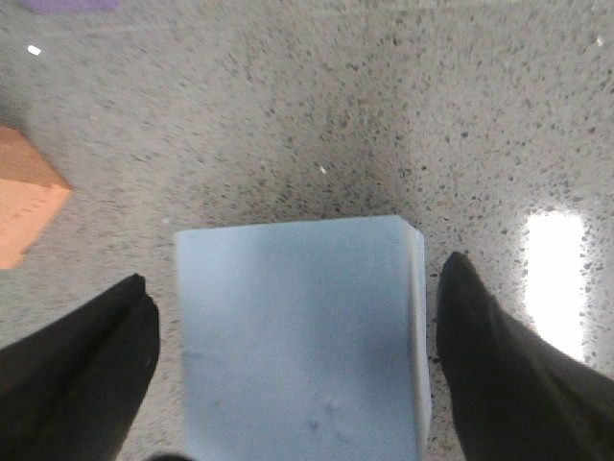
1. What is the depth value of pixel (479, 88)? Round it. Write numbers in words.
twenty-two centimetres
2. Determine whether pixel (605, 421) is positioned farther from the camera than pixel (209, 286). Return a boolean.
false
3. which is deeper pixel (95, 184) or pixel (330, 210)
pixel (95, 184)
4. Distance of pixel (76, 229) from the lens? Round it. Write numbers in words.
twenty-seven centimetres
